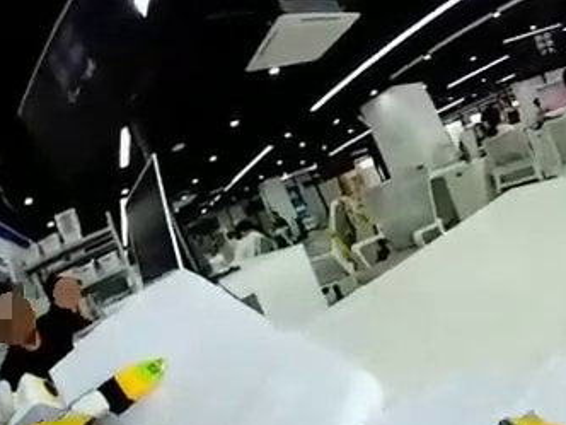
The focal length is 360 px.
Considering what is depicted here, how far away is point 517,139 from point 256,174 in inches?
156.13

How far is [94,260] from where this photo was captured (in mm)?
4270

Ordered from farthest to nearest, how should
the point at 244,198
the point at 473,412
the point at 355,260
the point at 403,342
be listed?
the point at 244,198
the point at 355,260
the point at 403,342
the point at 473,412

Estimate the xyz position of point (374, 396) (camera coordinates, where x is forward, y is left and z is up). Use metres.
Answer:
(0.215, -0.062, -0.124)

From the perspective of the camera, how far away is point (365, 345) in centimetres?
38.8

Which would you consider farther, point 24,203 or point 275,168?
point 275,168

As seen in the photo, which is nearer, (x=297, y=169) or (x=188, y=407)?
(x=188, y=407)

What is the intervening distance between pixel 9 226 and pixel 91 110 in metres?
4.30

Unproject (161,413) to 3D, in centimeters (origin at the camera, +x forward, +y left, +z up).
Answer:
(24.7, 10.3, -16.1)

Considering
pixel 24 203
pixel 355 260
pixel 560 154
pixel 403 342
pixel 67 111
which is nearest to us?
pixel 403 342

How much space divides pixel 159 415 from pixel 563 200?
0.78m

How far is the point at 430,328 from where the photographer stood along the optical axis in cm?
35.6

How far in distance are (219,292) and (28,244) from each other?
5166 mm

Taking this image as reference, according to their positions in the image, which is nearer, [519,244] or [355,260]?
[519,244]

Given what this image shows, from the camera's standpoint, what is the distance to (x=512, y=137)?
2.83 m

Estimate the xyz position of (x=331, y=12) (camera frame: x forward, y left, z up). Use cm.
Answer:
(294.0, -41.9, 186.7)

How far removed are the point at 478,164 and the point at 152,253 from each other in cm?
334.2

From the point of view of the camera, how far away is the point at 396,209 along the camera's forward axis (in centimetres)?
236.3

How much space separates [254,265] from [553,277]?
1948mm

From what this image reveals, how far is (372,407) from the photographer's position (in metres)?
0.21

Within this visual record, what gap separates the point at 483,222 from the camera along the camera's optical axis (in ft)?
2.30

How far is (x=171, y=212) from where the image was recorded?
65.7cm

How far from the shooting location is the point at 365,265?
235.6cm
